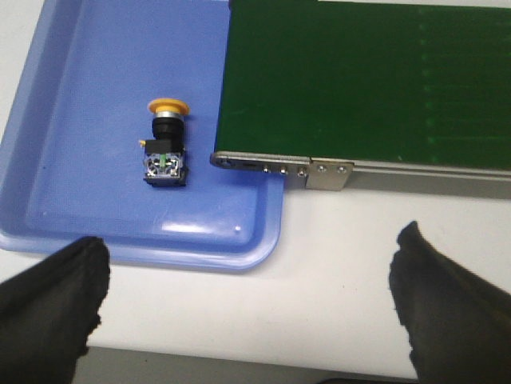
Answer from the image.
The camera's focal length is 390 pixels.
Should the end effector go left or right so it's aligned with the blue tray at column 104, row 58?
Easy: left.

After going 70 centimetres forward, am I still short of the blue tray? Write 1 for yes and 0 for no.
0

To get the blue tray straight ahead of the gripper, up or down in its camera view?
It's up.

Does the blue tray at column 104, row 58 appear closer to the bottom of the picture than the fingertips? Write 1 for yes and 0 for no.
0.

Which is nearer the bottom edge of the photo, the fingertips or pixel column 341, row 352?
Pixel column 341, row 352 is closer to the bottom edge than the fingertips.

